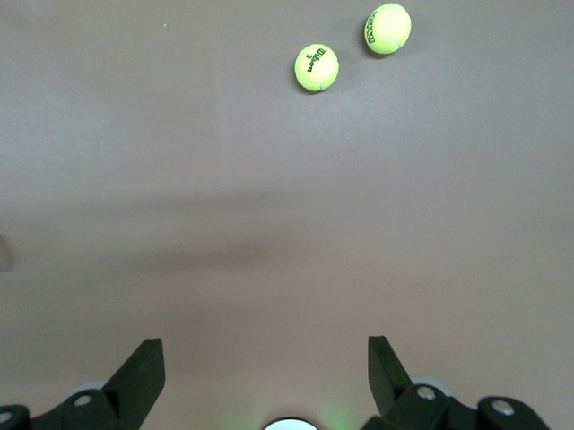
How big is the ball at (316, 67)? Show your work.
Real span ≈ 6.7 cm
Edge pixels: (316, 44), (316, 90)
Apparent span = 90 - 44 = 46 px
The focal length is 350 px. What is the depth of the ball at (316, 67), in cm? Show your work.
Distance = focal length × real span / apparent span = 350 × 6.7 / 46 = 51.0 cm
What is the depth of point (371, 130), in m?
0.59
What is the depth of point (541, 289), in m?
0.65
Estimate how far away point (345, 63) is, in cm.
57.1
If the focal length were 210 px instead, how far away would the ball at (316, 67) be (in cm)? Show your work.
Distance = focal length × real span / apparent span = 210 × 6.7 / 46 = 30.6 cm
